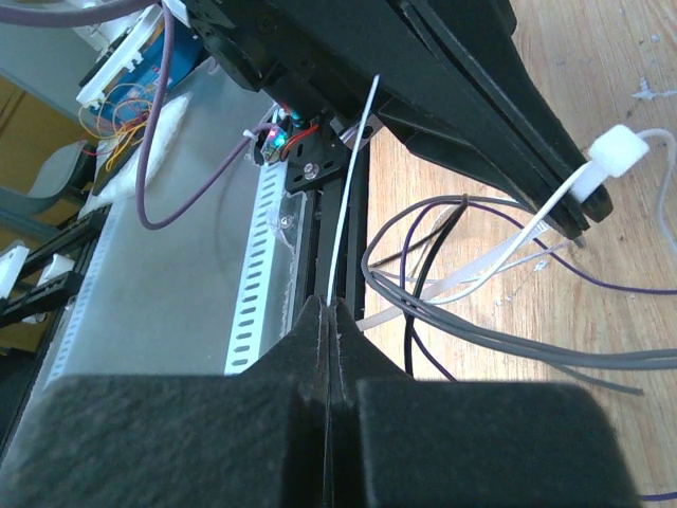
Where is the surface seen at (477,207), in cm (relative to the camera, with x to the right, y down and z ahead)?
(8.6, -3.1, 26.2)

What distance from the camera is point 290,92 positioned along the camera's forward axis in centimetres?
37.0

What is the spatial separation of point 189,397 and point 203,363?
1.157ft

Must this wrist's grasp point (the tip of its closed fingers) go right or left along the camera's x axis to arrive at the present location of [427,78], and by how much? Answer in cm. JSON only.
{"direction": "right", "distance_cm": 2.8}

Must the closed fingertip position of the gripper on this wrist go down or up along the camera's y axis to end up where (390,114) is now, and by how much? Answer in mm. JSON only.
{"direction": "up", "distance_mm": 68}

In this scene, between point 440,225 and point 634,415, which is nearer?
point 634,415

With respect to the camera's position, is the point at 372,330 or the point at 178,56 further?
the point at 178,56

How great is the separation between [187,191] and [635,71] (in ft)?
1.548

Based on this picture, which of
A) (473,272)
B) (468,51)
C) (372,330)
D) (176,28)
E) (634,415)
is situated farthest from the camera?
(176,28)

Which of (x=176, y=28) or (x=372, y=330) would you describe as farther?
(x=176, y=28)

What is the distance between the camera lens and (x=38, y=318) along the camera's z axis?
2.359 ft

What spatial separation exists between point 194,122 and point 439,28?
0.591m

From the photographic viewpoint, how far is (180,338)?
1.308 feet

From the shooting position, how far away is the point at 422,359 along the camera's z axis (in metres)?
0.242

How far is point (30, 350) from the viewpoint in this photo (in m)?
0.663

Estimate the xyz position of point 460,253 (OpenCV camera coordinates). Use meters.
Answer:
(0.074, -0.002, 0.256)

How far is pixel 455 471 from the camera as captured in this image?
0.030 meters

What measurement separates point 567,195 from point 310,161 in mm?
289

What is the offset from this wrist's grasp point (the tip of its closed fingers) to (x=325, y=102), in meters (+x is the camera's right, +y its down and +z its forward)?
(-0.001, -0.079, 0.015)

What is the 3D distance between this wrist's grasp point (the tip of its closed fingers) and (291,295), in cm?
18.0

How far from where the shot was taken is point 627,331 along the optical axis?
0.186 m

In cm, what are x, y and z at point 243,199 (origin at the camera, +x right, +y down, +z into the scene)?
(-10.2, -6.0, 43.7)

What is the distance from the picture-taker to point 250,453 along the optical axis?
30 millimetres

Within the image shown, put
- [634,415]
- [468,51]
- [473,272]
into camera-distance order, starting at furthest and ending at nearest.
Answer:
[473,272]
[634,415]
[468,51]

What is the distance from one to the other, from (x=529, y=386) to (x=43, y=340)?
79.4cm

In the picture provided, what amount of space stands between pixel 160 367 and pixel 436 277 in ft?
0.944

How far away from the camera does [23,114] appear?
2.795m
